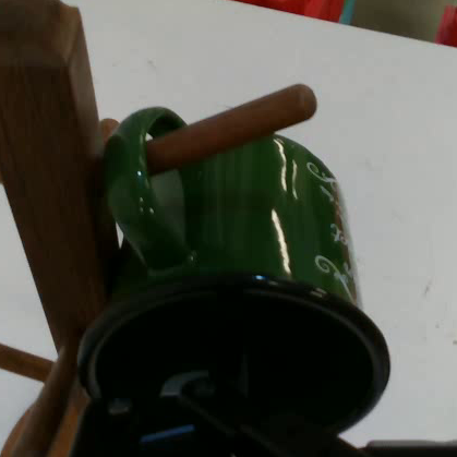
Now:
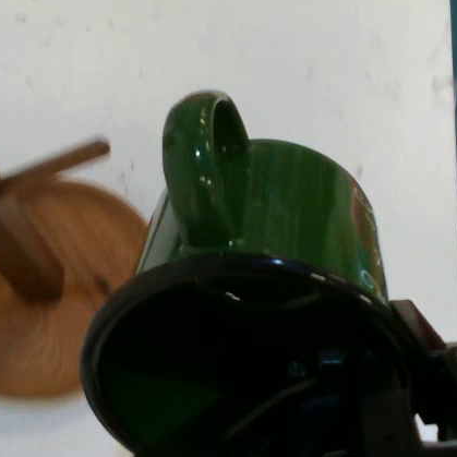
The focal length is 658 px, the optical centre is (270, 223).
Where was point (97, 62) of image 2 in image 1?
hidden
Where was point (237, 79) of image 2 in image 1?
hidden
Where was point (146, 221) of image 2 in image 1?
hidden
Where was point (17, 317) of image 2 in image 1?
out of view
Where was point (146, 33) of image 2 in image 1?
hidden
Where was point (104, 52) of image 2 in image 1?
hidden
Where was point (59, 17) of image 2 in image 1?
hidden
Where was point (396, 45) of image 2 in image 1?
out of view
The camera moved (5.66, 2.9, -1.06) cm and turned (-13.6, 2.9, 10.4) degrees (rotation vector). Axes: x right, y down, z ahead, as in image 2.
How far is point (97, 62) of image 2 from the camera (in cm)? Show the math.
Match in image 1: hidden, so can't triangulate
Depth ≈ 50.6 cm
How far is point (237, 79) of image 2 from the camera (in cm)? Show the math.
Match in image 1: hidden, so can't triangulate
Depth ≈ 49.9 cm
